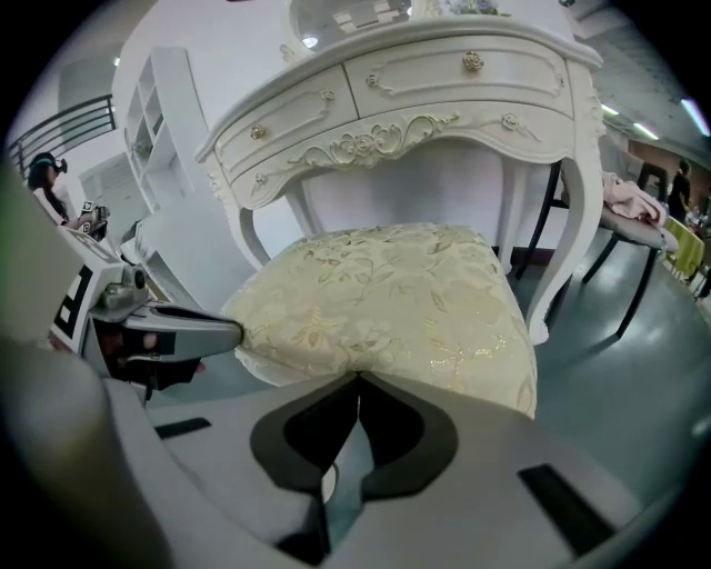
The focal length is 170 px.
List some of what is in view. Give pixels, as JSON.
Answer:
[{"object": "table", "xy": [422, 89]}]

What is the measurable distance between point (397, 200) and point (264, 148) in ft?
1.846

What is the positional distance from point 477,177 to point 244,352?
86.2 centimetres

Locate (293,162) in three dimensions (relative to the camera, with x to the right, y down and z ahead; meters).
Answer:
(-0.136, -0.261, 0.293)

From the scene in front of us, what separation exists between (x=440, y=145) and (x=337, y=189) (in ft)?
1.571

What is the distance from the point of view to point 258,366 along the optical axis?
0.133 m

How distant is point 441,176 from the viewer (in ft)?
1.858

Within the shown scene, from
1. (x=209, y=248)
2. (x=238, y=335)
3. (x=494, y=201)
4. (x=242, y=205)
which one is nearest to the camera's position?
(x=238, y=335)

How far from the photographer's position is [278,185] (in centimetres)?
33.1

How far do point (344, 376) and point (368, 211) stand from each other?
781mm

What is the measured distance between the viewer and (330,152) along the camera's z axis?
0.272m

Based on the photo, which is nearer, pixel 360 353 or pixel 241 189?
pixel 360 353

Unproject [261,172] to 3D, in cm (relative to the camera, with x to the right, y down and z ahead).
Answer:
(-22.3, -26.3, 31.1)

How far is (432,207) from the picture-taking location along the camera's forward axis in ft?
2.174

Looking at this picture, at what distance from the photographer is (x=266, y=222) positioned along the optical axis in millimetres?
951

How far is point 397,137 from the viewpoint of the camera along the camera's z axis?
22.8cm

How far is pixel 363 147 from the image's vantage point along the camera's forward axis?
0.249 metres

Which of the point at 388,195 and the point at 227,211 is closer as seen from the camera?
the point at 227,211
